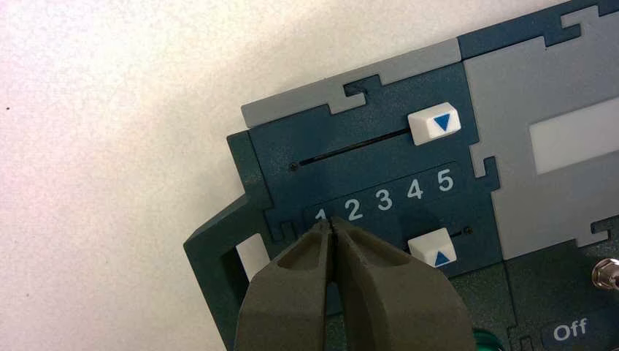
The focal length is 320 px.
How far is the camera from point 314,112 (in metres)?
0.139

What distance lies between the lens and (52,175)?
0.740 feet

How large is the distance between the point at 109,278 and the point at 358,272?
23.0 centimetres

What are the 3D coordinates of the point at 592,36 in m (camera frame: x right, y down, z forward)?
(0.125, -0.062, 0.138)

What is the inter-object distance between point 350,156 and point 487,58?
2.93 inches

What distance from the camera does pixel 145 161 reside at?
22.6 cm

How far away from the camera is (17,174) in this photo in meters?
0.225

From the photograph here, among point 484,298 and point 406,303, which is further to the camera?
point 484,298

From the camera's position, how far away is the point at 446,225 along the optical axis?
5.96 inches

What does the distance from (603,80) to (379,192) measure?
0.113 metres

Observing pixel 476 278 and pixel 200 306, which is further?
pixel 200 306

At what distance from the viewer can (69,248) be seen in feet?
0.772

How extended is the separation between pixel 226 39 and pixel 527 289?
0.231 meters

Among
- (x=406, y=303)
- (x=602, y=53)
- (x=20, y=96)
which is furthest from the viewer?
(x=20, y=96)

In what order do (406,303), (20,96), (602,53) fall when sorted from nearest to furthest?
(406,303)
(602,53)
(20,96)

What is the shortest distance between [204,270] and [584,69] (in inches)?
7.80

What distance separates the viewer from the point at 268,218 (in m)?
0.148

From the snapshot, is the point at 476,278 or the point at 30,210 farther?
the point at 30,210

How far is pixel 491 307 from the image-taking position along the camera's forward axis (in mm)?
160

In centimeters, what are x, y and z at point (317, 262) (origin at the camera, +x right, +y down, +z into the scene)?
(0.3, 2.5, 9.3)

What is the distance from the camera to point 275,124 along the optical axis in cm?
13.9

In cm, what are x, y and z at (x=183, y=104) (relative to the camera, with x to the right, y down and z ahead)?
(-8.7, -5.0, 22.0)

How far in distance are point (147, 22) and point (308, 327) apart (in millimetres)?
223
